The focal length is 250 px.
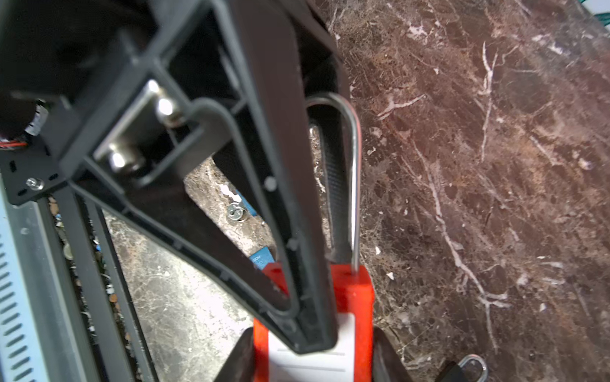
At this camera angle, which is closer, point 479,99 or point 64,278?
point 64,278

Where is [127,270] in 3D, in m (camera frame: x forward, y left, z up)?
(0.273, 0.193, -0.081)

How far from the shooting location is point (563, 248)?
275 mm

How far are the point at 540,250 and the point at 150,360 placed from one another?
17.15 inches

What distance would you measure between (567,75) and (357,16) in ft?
0.967

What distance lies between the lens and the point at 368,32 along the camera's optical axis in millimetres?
355

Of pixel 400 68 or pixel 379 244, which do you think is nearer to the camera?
pixel 379 244

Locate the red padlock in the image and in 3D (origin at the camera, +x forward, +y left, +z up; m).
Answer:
[358,295], at (0.073, -0.016, -0.029)

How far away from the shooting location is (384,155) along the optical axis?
306mm

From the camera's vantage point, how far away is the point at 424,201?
290 mm

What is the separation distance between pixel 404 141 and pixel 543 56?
9.35 inches

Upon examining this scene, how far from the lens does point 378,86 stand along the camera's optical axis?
1.089ft

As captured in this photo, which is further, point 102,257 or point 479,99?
point 479,99

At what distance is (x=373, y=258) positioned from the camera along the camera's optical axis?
274mm

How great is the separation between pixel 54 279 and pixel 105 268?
0.049 meters

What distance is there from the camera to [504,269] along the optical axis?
0.270 metres

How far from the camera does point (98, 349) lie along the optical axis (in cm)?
25.3

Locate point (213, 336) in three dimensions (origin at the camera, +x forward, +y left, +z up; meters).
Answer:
(0.255, 0.094, -0.141)
